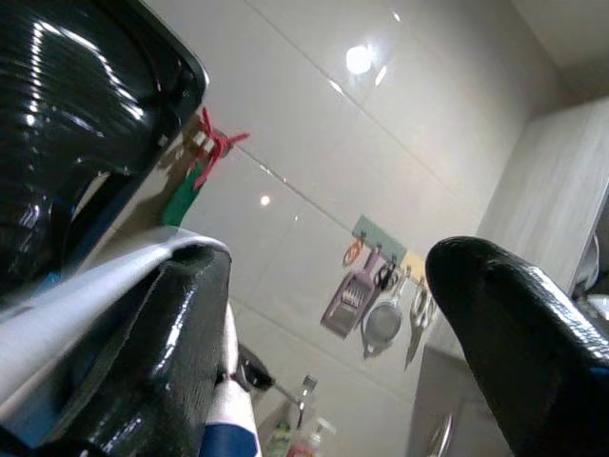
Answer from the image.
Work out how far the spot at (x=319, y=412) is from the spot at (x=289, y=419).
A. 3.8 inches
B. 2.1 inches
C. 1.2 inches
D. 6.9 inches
A
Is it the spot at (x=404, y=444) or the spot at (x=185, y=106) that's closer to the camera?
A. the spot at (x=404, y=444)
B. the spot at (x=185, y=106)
B
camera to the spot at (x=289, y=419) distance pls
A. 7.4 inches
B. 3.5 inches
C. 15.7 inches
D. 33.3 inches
D
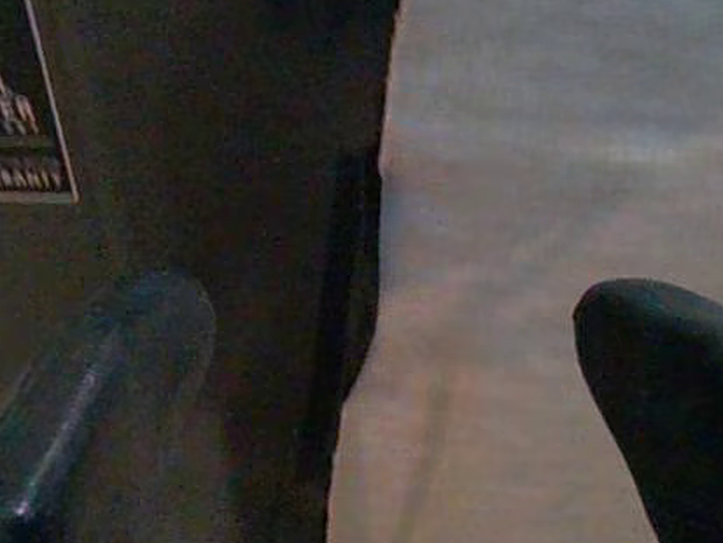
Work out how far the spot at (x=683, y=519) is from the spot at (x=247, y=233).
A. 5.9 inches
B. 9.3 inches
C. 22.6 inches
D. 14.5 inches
A
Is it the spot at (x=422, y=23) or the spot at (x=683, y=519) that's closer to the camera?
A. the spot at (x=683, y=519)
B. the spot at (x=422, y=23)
A
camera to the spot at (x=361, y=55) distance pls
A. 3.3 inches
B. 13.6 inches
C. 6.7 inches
C
